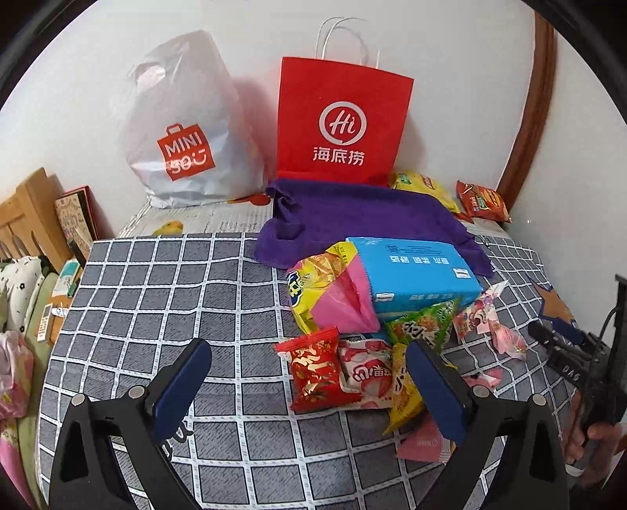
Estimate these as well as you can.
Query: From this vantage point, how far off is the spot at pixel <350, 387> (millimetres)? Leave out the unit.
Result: 186
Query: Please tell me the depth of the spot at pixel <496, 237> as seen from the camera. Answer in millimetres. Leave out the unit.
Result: 427
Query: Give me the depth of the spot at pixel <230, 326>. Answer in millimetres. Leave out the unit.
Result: 233
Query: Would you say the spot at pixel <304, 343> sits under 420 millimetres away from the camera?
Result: yes
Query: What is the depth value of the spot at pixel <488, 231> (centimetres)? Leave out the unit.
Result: 47.0
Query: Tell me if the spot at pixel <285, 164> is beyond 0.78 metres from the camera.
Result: no
